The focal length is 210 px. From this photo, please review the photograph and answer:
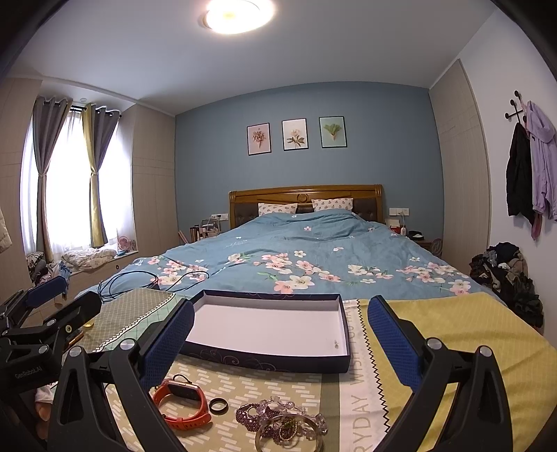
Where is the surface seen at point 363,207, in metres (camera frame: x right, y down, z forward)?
(0.915, -0.367, 2.180)

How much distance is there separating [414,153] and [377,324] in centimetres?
271.2

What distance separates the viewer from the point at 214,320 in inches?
15.09

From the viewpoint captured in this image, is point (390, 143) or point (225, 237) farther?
point (390, 143)

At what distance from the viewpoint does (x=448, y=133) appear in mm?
1635

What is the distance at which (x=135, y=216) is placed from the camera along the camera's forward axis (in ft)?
7.025

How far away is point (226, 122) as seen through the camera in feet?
8.179

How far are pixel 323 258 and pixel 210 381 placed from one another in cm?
88.8

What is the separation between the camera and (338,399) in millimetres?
189

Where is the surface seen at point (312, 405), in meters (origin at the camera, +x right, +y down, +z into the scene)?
(0.036, 0.185, 0.186)

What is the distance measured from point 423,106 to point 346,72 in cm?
107.5

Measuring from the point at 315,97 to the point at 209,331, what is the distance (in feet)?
8.930

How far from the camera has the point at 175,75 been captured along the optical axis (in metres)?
1.607

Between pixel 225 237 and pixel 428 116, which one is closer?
pixel 225 237

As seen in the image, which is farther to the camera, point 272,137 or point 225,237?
point 272,137

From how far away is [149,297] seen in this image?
1.548 feet

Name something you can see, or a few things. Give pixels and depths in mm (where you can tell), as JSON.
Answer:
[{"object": "shallow dark blue box", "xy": [268, 362], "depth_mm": 247}, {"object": "small dark ring", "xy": [218, 405]}, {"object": "orange watch", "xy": [183, 400], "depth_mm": 186}, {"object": "bangle", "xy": [289, 433]}]

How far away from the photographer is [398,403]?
15.9cm
